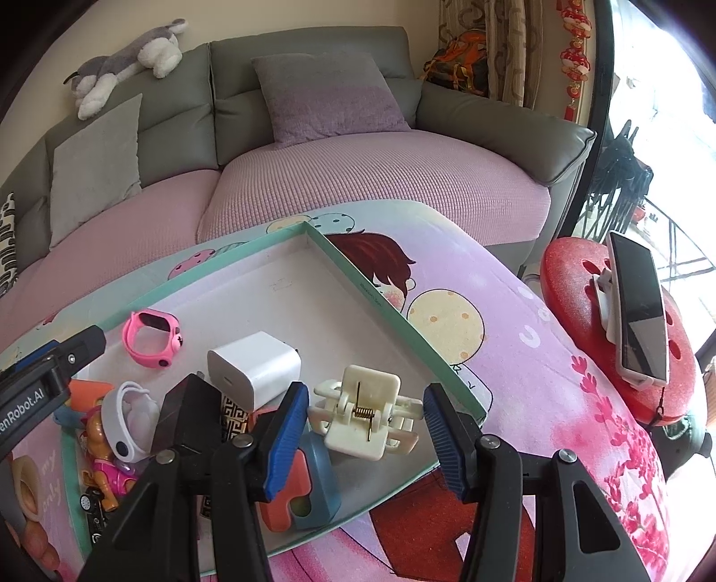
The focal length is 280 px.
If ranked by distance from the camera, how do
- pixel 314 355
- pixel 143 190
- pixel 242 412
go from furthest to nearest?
1. pixel 143 190
2. pixel 314 355
3. pixel 242 412

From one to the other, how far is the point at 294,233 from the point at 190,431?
198 millimetres

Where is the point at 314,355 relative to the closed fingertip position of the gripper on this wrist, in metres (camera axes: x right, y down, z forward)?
(-0.034, -0.009, 0.058)

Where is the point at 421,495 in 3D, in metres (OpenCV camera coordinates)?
(0.032, 0.097, 0.124)

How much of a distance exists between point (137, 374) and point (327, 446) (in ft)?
0.640

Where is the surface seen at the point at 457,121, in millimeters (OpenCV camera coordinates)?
(303, -624, 686)

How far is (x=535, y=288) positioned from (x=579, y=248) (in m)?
0.117

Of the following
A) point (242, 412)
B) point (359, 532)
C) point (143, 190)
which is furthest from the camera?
point (143, 190)

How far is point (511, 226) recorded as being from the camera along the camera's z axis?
0.541 metres

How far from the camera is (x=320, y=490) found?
0.115m

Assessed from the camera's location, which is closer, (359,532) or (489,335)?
(359,532)

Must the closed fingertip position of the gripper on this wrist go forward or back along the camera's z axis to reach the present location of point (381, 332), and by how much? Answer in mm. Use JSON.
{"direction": "forward", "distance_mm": 68}

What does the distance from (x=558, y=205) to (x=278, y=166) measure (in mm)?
744

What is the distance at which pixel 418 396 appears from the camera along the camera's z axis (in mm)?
164

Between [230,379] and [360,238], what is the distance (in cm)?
18.9

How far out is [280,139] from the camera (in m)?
0.586

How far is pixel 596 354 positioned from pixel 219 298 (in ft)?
1.133

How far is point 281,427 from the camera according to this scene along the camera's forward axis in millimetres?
82

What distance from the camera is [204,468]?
0.064 m

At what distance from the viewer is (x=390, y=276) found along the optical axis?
0.757 feet

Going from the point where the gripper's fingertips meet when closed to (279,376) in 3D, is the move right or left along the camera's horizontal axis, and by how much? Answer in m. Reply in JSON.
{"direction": "left", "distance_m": 0.048}

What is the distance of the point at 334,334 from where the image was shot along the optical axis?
19.9cm

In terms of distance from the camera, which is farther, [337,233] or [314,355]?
[337,233]

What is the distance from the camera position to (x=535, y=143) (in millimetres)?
503

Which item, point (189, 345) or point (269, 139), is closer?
point (189, 345)

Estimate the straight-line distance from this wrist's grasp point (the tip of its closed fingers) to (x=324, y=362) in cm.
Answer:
6.2

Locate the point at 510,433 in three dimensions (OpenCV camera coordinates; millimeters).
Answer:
(90, 71, 140)
